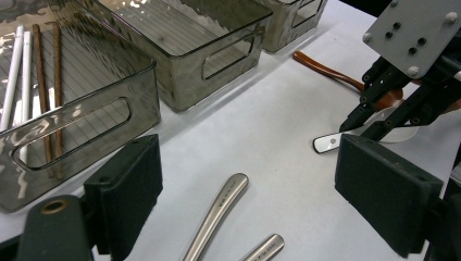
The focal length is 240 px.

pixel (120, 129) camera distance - 21.3cm.
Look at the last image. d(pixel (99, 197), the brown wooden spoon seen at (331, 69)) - 34.8cm.
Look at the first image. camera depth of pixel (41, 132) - 15.6cm.
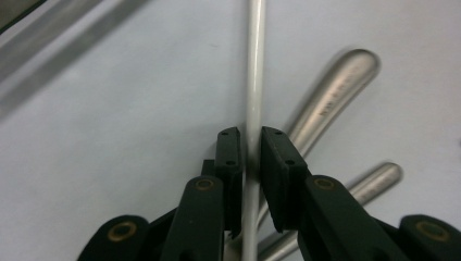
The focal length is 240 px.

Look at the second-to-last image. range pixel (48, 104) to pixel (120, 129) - 10.4cm.
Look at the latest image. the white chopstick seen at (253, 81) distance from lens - 10.9cm.
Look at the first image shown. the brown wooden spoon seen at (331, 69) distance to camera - 34.0cm.
